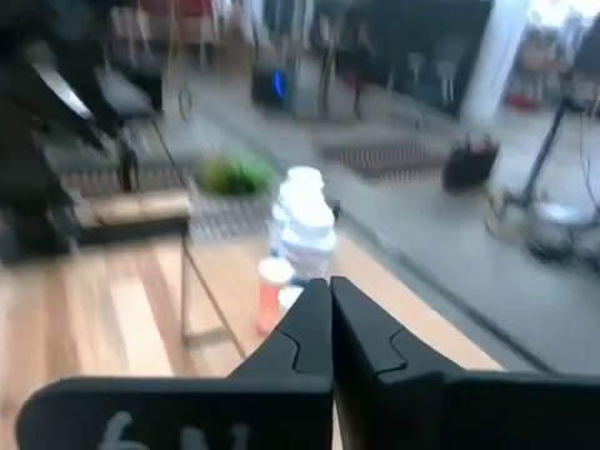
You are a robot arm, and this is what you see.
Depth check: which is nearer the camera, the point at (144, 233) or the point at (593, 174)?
That's the point at (144, 233).

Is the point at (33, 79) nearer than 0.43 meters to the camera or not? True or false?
True.

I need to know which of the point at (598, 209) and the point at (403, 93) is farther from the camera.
That's the point at (403, 93).

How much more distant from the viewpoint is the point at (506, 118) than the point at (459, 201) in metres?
Looks like 1.11 meters.

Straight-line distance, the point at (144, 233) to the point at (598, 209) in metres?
I'd say 3.16 meters.

